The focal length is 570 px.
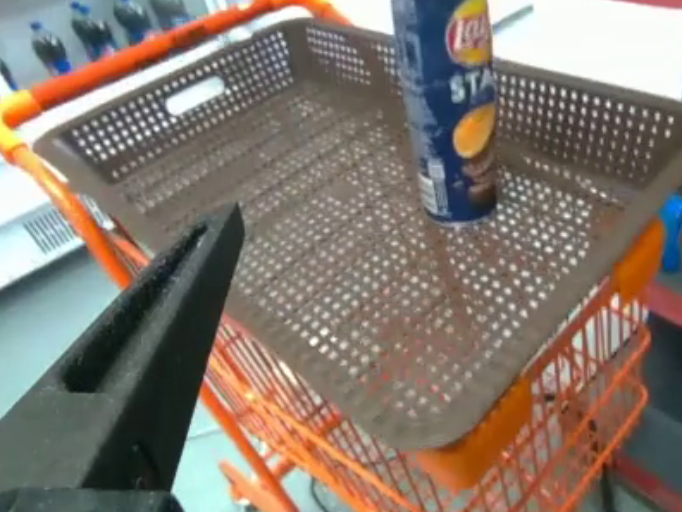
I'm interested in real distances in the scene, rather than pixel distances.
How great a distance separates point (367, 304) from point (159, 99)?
1.293 ft

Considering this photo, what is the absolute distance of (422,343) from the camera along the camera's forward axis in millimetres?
412

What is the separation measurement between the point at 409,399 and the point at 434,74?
22.5cm

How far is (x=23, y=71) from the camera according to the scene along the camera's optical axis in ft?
6.548

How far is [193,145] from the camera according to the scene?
2.217 ft

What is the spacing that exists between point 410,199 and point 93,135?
1.204ft

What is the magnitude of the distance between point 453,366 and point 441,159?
0.159 m

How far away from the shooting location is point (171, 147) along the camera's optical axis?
686 millimetres

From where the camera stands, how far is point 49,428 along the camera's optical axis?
75mm

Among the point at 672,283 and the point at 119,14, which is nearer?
the point at 672,283

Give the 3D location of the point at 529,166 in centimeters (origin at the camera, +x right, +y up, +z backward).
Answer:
(18.0, 8.6, -51.8)

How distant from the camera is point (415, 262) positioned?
46.9 cm

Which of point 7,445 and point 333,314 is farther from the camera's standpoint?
point 333,314

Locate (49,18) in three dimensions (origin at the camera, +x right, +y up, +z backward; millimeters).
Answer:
(-940, 776, -1960)

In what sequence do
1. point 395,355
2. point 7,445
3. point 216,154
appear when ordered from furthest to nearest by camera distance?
1. point 216,154
2. point 395,355
3. point 7,445

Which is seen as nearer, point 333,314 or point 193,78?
point 333,314

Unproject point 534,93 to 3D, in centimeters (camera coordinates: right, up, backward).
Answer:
(18.3, 15.3, -51.0)

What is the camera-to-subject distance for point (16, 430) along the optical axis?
0.249ft

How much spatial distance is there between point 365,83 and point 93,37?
5.475ft

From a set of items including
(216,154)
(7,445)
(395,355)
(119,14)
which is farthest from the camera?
(119,14)

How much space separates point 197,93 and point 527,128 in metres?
0.399

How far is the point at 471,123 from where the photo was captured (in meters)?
0.414

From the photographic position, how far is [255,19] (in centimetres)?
75.3
